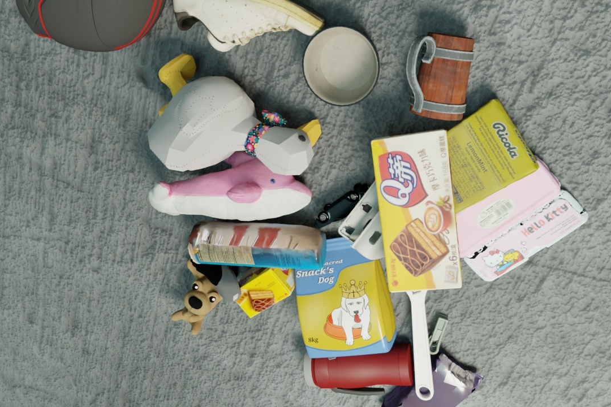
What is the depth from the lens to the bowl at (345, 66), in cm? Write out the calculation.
Edge pixels: (340, 26), (340, 106)
True span parallel to the image plane ≈ 12.0 cm
Apparent span = 106 - 26 = 80 px
Focal length ≈ 520 px
Depth = focal length * true span / apparent span = 520 * 12.0 / 80 = 78.0 cm
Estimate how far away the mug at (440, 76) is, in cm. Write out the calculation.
Edge pixels: (440, 33), (440, 119)
True span parallel to the image plane ≈ 12.2 cm
Apparent span = 119 - 33 = 86 px
Depth = focal length * true span / apparent span = 520 * 12.2 / 86 = 73.8 cm
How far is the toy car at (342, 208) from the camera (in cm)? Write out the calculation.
Edge pixels: (315, 224), (369, 186)
True span parallel to the image plane ≈ 11.1 cm
Apparent span = sqrt((369 - 315)^2 + (224 - 186)^2) = 66 px
Depth = focal length * true span / apparent span = 520 * 11.1 / 66 = 87.5 cm
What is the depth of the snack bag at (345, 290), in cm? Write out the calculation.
Edge pixels: (342, 237), (342, 356)
True span parallel to the image plane ≈ 21.4 cm
Apparent span = 356 - 237 = 119 px
Depth = focal length * true span / apparent span = 520 * 21.4 / 119 = 93.5 cm
